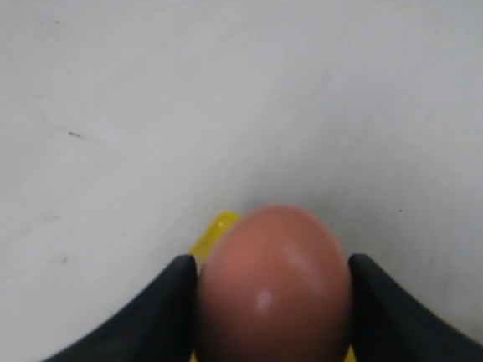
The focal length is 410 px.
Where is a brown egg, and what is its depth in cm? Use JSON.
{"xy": [274, 288], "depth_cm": 9.4}
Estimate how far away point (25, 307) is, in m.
0.183
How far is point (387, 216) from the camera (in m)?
0.241
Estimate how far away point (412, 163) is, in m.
0.271
